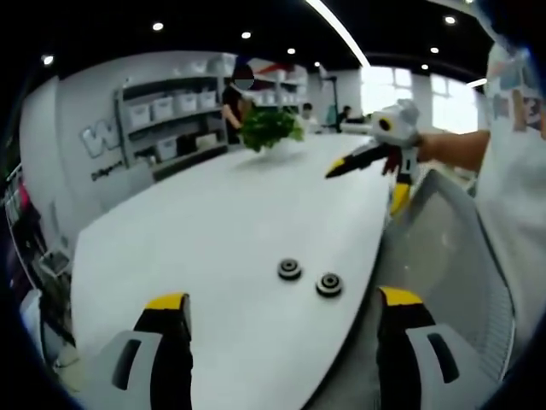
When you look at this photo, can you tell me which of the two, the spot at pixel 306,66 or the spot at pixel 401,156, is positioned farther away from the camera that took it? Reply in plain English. Depth comparison of the spot at pixel 306,66 and the spot at pixel 401,156: the farther is the spot at pixel 306,66.
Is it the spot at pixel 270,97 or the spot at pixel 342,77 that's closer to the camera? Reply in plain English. Out of the spot at pixel 270,97 and the spot at pixel 342,77, closest to the camera is the spot at pixel 270,97.
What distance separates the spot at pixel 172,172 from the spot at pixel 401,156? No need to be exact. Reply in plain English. From the spot at pixel 172,172 to the spot at pixel 401,156 it is 271 centimetres.
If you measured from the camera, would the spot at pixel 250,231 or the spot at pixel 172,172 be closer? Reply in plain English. The spot at pixel 250,231 and the spot at pixel 172,172 differ in depth, and the closer of them is the spot at pixel 250,231.
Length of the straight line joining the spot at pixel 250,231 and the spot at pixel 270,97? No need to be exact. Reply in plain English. From the spot at pixel 250,231 to the spot at pixel 270,97 it is 332 centimetres.
